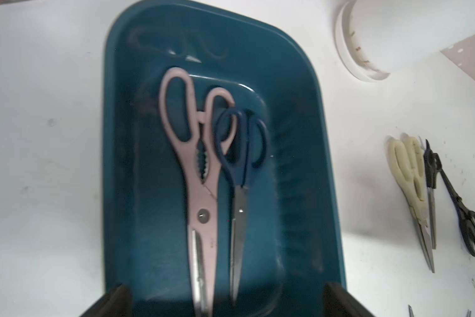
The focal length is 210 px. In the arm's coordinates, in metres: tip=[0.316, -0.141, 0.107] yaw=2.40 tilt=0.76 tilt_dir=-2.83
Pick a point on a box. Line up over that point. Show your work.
Box: pixel (314, 170)
Spot straight below the gripper: (180, 254)
Error right in the picture ≈ 0.101 m
Error up in the picture ≈ 0.066 m
Picture right, in the arm's axes = (cos(yaw), sin(yaw)) = (cos(2.40), sin(2.40)) = (-0.737, 0.675)
Picture up, in the arm's axes = (-sin(yaw), cos(yaw)) = (-0.675, -0.737)
Move = error right · picture right + error up · picture up = 0.101 · (-0.737, 0.675) + 0.066 · (-0.675, -0.737) = (-0.119, 0.020) m
New position = tip + move = (0.316, -0.141) + (-0.119, 0.020) = (0.197, -0.121) m
Length of the move = √((-0.119)² + 0.020²) = 0.121 m
Already lined up (within 0.02 m)? 0.121 ≥ 0.02, so no
